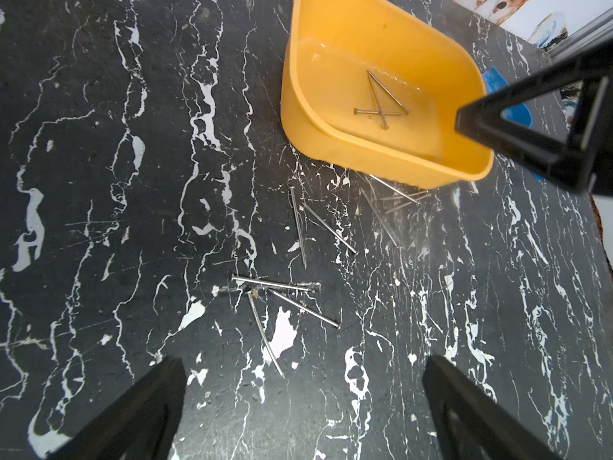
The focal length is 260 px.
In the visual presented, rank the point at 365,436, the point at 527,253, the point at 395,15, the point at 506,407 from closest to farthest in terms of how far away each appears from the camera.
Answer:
the point at 365,436 < the point at 395,15 < the point at 506,407 < the point at 527,253

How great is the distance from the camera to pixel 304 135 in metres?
0.222

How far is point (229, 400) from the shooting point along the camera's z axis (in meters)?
0.196

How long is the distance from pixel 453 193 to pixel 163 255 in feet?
1.130

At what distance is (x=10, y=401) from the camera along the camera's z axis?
15.2cm

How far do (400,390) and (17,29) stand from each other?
1.393ft

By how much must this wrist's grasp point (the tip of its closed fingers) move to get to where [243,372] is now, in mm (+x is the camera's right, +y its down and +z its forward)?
(-49, 56, 107)

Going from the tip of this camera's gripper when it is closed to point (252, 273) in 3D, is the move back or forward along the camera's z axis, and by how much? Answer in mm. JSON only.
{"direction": "forward", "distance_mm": 124}

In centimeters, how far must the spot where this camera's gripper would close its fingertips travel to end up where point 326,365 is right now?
15.0

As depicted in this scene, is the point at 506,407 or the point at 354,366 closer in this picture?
the point at 354,366

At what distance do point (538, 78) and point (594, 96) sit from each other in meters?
0.028

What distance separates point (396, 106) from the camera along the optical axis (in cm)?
32.1

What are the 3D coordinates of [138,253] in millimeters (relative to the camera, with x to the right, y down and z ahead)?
(-125, 16, 190)

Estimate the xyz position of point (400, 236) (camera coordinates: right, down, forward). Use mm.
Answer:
(105, 7, 291)

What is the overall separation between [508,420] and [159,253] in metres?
0.210

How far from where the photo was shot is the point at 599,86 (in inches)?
4.98

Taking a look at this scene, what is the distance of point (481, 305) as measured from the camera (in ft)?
1.059

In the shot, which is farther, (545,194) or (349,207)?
(545,194)

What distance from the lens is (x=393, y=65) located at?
1.027 feet

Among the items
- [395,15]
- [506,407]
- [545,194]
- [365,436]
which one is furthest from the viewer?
[545,194]

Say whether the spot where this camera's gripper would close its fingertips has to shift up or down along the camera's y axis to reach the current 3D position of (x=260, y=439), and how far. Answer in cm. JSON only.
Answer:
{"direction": "down", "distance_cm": 10.1}

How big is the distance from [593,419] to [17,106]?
71.5 centimetres

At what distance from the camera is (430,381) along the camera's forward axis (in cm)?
9.2

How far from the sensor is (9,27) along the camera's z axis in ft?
0.603

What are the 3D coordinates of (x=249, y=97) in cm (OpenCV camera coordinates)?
(-5.7, -12.2, 25.0)

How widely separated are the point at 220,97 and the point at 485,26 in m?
0.525

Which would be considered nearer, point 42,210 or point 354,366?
point 42,210
